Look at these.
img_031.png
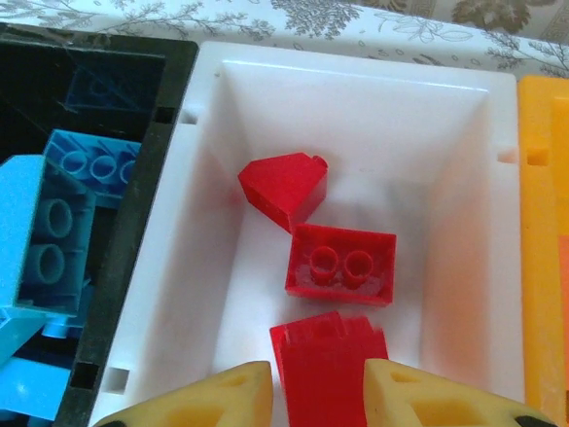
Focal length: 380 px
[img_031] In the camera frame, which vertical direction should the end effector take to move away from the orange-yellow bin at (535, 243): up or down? down
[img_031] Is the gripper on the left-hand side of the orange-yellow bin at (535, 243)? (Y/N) Y
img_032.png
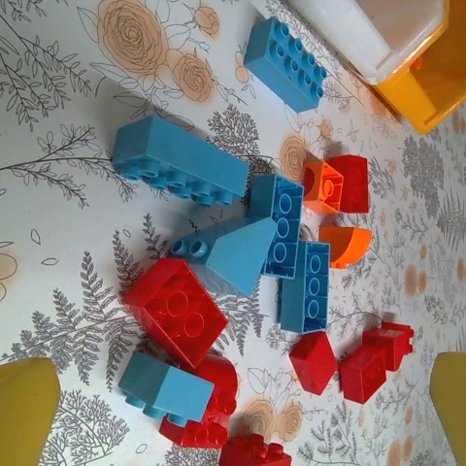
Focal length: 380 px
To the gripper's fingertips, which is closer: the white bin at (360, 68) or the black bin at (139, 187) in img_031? the black bin
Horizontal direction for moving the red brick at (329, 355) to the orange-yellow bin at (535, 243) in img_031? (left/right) right
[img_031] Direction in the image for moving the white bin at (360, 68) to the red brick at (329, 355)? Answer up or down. down
